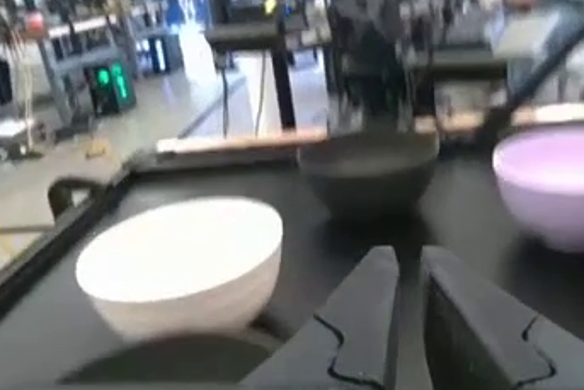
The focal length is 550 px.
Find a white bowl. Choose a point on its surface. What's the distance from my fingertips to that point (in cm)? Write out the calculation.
Where the fingertips would meet: pixel (409, 275), depth ≈ 11.0 cm
White bowl: pixel (177, 269), depth ≈ 44.5 cm
Forward = object depth − fingertip depth = 44.5 − 11.0 = 33.5 cm
Right of the fingertips ≈ -15.6 cm
Down from the fingertips ≈ 5.5 cm
Distance = √(forward² + right² + down²) = √(33.5² + (-15.6)² + 5.5²) = 37.4 cm
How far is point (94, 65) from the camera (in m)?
4.709
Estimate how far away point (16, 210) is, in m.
2.972
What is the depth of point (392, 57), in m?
0.723
